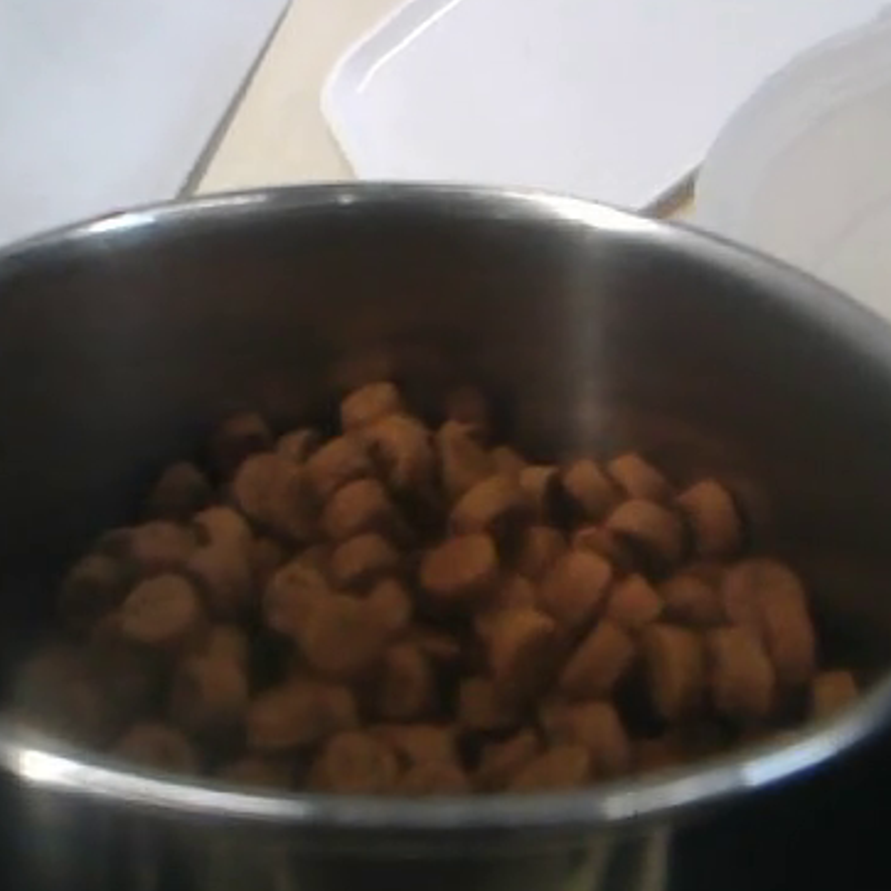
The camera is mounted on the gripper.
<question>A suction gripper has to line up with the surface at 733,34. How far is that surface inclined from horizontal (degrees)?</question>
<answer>0 degrees</answer>
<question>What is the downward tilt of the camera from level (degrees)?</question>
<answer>47 degrees</answer>
